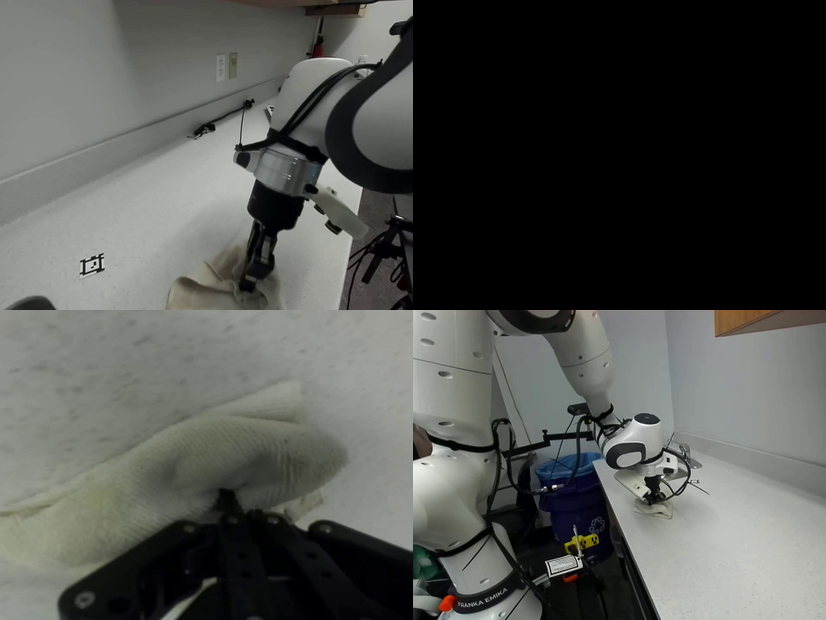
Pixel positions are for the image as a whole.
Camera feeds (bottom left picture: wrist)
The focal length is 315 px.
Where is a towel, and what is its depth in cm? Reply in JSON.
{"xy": [104, 516], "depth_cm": 14.4}
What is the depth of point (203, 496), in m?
0.156
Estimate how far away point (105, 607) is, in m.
0.084
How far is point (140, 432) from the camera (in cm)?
14.2
